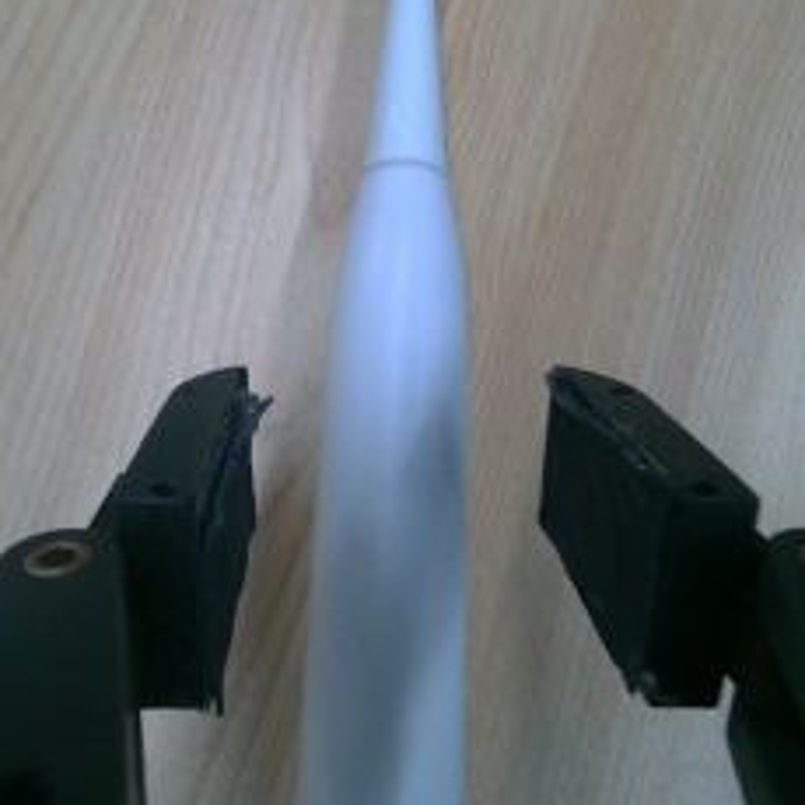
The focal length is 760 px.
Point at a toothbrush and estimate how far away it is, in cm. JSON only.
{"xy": [386, 638], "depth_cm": 10.7}
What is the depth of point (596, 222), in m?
0.152
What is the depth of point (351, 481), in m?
0.122
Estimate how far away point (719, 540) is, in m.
0.072
